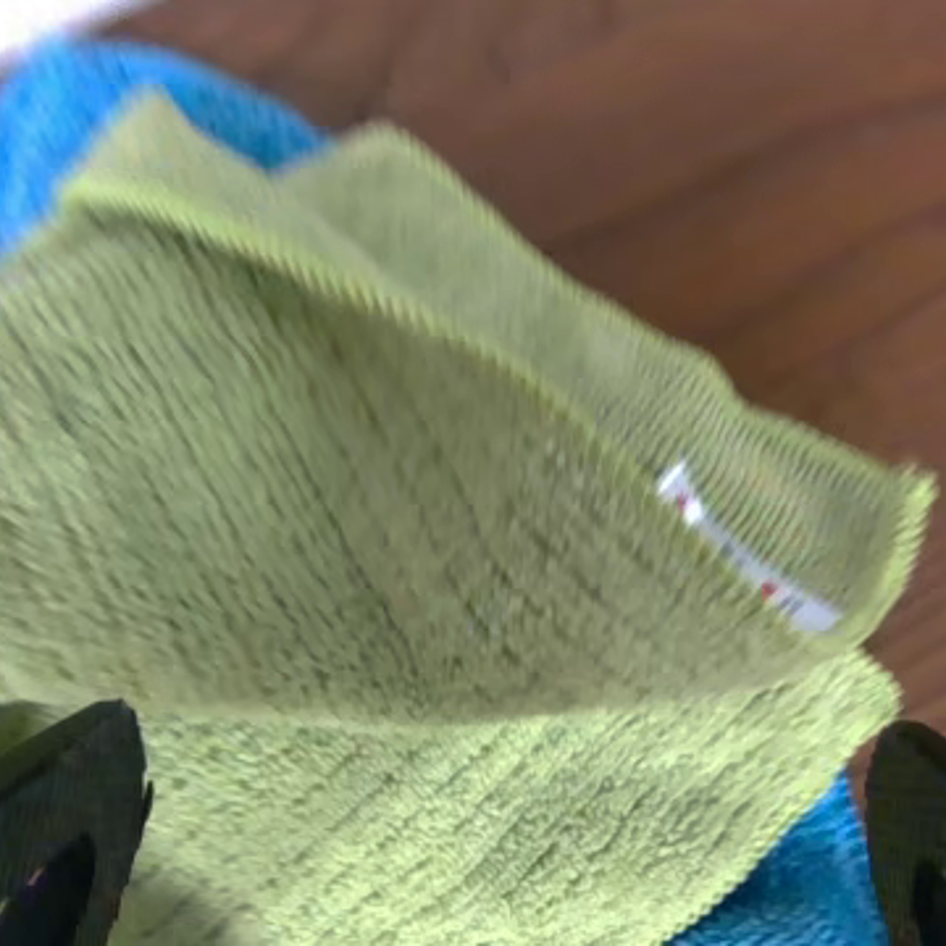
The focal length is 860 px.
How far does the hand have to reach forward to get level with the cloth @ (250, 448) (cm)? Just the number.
5.2
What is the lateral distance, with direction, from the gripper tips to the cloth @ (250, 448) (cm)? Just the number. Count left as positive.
4.0
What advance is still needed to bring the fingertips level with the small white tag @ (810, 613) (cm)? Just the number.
4.3
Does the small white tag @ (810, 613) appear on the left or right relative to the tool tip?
right
